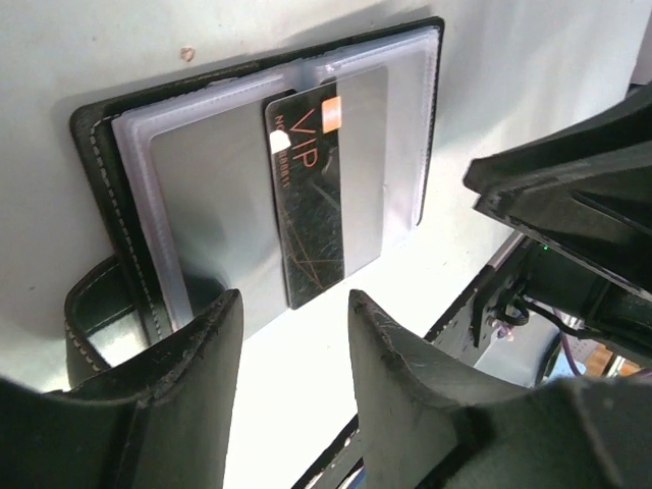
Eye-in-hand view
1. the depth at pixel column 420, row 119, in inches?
7.5
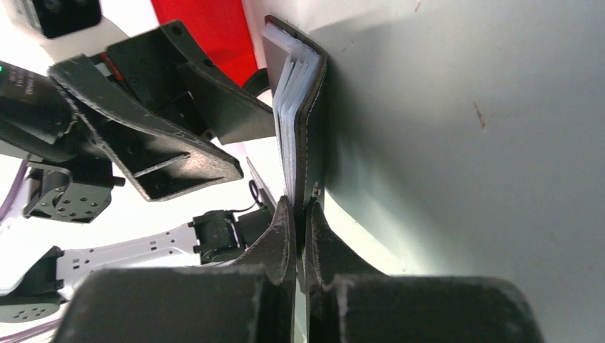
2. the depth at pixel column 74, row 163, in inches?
11.0
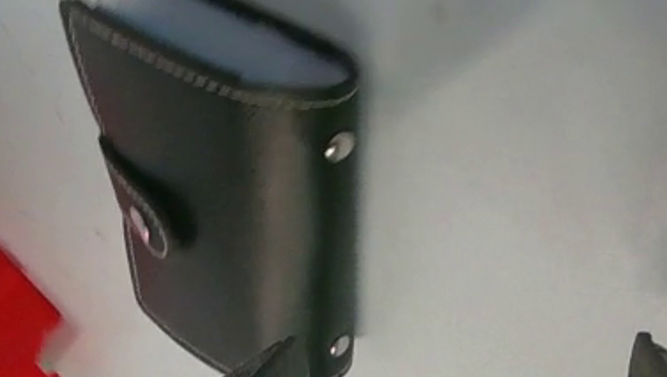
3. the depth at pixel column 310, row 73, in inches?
6.7
